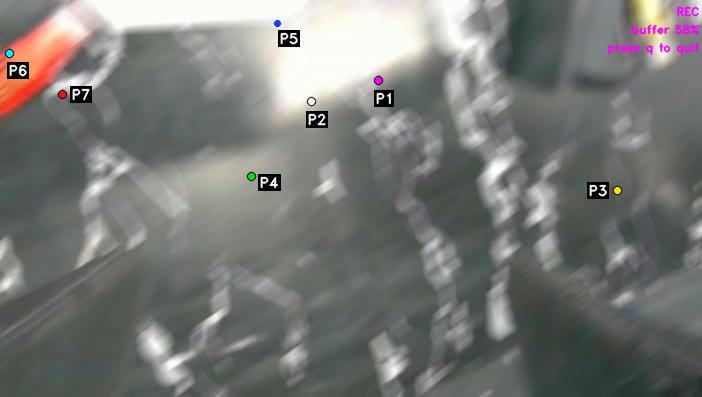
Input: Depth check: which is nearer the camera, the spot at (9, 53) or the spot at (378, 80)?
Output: spot at (9, 53)
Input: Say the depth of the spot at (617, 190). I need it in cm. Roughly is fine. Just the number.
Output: 32
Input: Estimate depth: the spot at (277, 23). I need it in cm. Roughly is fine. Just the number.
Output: 23
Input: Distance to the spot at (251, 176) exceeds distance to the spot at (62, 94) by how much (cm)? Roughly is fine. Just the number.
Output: 4
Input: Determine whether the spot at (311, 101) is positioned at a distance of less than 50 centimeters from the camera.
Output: yes
